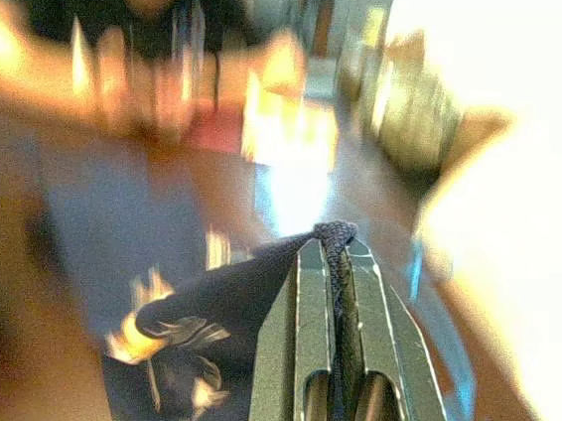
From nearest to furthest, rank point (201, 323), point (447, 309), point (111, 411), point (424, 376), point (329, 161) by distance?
point (424, 376)
point (201, 323)
point (111, 411)
point (447, 309)
point (329, 161)

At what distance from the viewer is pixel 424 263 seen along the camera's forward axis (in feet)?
1.332

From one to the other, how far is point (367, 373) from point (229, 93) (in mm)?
672

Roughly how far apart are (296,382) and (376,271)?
3.2cm

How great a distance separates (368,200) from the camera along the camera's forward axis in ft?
1.632

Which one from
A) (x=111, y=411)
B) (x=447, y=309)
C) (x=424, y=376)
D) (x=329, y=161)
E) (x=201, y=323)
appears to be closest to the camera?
(x=424, y=376)

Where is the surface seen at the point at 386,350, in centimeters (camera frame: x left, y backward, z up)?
(-1.7, -6.5, -2.3)

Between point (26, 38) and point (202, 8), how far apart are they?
31.9cm

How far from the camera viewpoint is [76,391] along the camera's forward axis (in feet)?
0.893

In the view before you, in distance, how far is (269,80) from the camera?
2.412 ft

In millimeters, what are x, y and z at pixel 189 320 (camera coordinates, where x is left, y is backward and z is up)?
(35, -158, -42)

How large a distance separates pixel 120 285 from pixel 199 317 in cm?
21.7

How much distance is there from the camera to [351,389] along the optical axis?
0.066 meters

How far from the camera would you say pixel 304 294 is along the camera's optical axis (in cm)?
7.7

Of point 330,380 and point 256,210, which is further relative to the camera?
point 256,210

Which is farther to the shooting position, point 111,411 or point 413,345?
point 111,411

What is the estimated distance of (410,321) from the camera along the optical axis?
0.072 metres

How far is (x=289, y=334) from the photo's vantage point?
0.071 meters

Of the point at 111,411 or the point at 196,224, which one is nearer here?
the point at 111,411

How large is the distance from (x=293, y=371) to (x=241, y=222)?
0.379 metres

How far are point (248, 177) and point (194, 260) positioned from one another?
0.556 feet

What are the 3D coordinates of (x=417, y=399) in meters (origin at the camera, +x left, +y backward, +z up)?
(-0.020, -0.059, -0.028)

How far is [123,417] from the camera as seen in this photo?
9.28 inches
